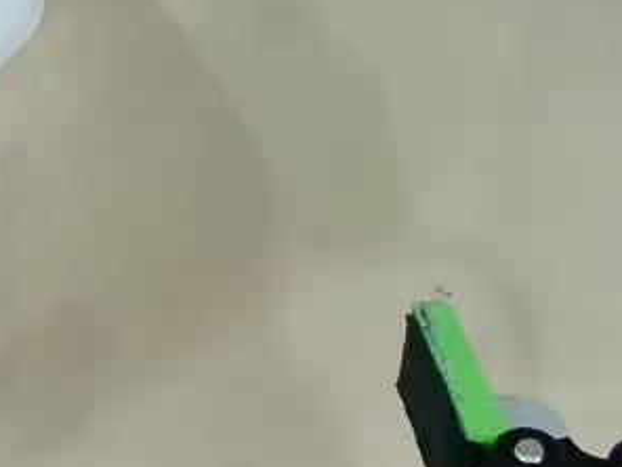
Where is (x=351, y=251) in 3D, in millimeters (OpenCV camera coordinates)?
(13, 6, 245)

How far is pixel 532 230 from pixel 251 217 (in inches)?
3.67

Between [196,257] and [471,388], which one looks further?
[196,257]

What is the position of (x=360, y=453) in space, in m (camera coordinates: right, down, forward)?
(0.018, 0.073, 0.247)

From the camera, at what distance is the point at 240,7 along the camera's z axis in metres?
0.241

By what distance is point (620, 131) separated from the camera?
248 mm

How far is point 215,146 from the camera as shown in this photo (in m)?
0.242

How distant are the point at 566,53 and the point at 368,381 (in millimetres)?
127

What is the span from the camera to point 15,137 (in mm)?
239

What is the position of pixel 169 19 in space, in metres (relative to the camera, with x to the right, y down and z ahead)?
(-0.046, -0.070, 0.240)

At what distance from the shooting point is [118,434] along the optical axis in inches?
9.59

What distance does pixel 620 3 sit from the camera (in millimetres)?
247

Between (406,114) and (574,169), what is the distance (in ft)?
0.201

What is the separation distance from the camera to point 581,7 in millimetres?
247

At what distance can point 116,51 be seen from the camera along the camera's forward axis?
9.44 inches

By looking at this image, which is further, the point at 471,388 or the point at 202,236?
the point at 202,236

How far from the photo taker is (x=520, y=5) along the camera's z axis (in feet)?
0.805

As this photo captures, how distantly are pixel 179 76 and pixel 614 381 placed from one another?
18.2 cm

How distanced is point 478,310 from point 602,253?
48 millimetres

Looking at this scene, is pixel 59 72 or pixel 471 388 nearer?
pixel 471 388
